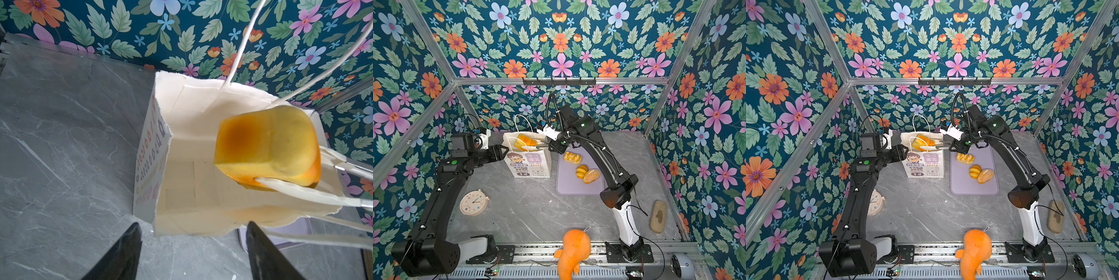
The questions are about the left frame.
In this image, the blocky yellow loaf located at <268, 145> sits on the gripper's right.
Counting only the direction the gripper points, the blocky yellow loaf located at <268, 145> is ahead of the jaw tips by 50 mm.
